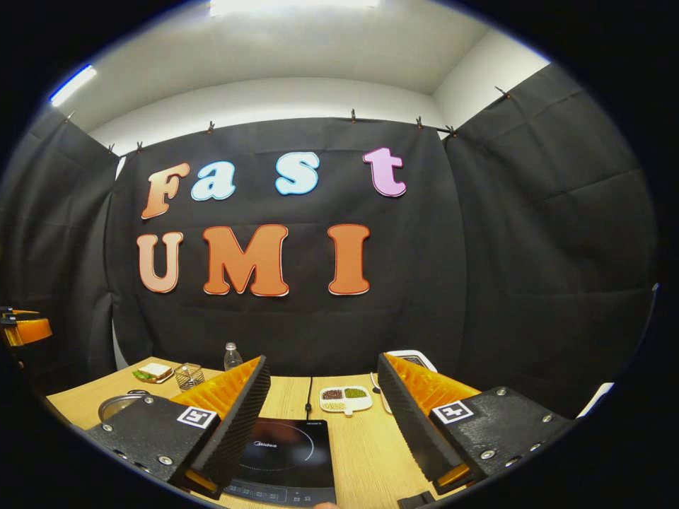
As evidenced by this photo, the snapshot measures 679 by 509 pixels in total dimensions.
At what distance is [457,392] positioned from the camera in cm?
8.1

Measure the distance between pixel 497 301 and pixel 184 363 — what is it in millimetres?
1460

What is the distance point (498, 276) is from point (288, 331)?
3.065 ft

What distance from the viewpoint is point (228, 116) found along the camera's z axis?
3.548 feet

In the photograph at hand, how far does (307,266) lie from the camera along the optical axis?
0.902 m

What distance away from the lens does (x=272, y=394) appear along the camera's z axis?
2.032ft

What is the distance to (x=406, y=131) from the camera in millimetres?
1085

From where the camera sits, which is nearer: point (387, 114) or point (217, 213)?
point (217, 213)

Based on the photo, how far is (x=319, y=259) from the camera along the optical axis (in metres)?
0.911

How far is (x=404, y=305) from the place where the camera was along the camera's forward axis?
0.921m

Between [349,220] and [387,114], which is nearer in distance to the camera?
[349,220]

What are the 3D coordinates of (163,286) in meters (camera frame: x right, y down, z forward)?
(-0.789, 0.162, 0.781)

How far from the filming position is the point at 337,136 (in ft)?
3.367

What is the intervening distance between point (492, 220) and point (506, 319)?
0.496m

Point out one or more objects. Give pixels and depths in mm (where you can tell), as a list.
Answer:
- black induction cooktop [289, 453]
- table [360, 453]
- sandwich plate [153, 371]: 512 mm

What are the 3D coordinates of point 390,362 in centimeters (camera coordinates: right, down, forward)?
(3.5, 8.0, 13.1)

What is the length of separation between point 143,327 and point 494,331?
1.622 meters
